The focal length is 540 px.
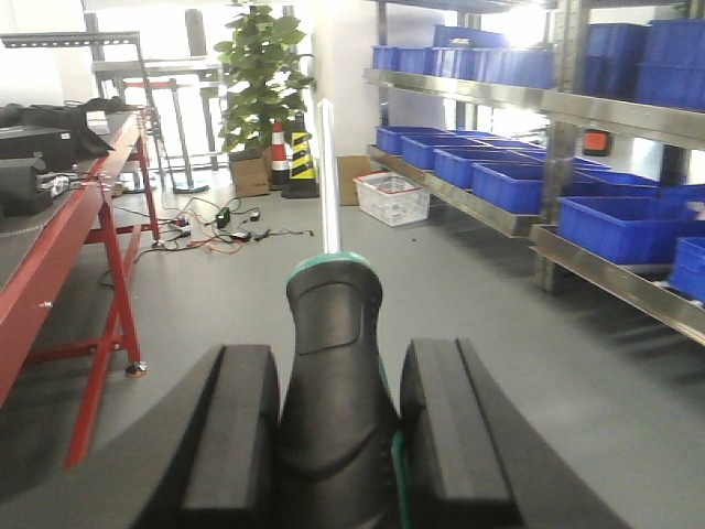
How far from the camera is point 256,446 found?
0.079 metres

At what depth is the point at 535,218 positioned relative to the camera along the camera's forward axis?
7.899 feet

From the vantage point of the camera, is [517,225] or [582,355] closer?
[582,355]

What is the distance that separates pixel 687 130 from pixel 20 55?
2.607 m

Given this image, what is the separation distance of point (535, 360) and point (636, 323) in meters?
0.540

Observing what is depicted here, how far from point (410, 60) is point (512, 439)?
10.787 feet

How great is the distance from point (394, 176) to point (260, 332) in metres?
1.798

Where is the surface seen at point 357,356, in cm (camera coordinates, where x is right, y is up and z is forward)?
(0.3, -2.3, 10.9)

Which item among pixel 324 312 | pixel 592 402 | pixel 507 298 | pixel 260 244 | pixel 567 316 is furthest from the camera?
pixel 260 244

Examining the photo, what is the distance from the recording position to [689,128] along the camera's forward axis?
1.507 m

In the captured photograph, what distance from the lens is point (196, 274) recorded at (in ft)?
9.340

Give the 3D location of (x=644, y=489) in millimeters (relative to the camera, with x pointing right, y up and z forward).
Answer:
(796, -653, 1440)

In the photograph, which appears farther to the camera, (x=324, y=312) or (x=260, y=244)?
(x=260, y=244)

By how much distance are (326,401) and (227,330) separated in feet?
7.501

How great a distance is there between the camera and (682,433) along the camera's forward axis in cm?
162.6

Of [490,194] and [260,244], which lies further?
[260,244]

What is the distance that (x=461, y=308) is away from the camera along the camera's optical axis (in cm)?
240.7

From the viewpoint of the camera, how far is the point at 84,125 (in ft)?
6.162

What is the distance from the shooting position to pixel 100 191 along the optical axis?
5.554 ft

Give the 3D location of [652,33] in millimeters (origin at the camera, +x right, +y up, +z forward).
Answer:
(1165, 779, 2055)

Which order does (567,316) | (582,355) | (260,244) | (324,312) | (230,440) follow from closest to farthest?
1. (230,440)
2. (324,312)
3. (582,355)
4. (567,316)
5. (260,244)

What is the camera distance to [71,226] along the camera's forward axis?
1.342 metres

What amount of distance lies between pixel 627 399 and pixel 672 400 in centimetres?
13.8
